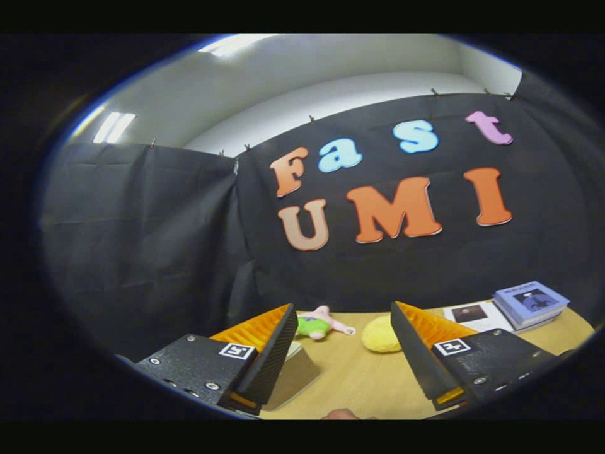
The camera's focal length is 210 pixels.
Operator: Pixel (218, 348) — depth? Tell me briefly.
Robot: Approximately 7.3 cm.
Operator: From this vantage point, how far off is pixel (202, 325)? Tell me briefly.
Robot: Somewhere near 84.9 cm.
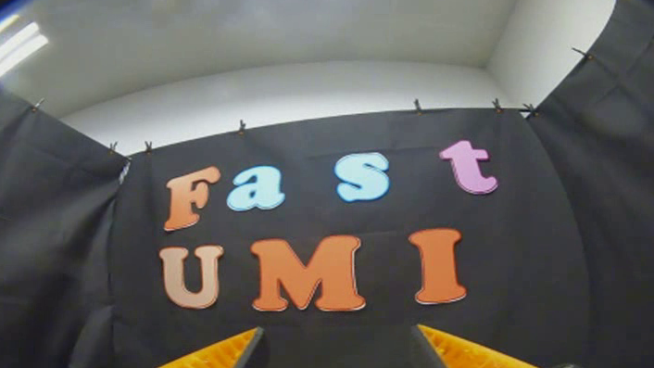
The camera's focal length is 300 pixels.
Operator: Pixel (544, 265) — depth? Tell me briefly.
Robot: Approximately 78.1 cm.
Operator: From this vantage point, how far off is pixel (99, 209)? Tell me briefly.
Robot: Somewhere near 99.7 cm.
